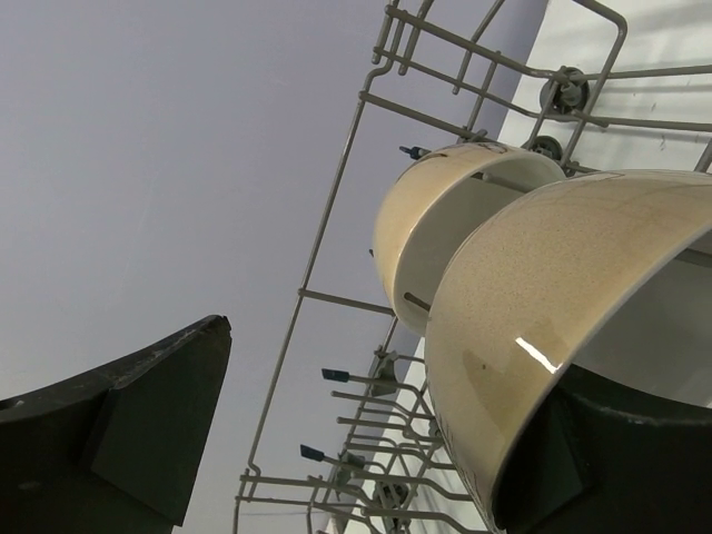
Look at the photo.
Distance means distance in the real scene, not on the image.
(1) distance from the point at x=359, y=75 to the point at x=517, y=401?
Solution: 37 cm
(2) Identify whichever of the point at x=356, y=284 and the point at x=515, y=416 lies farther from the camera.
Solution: the point at x=356, y=284
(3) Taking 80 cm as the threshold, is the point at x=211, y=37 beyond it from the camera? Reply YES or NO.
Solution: NO
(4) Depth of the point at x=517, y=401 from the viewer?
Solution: 9 cm
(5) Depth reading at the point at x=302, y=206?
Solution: 44 cm
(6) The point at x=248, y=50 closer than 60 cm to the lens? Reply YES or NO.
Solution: YES
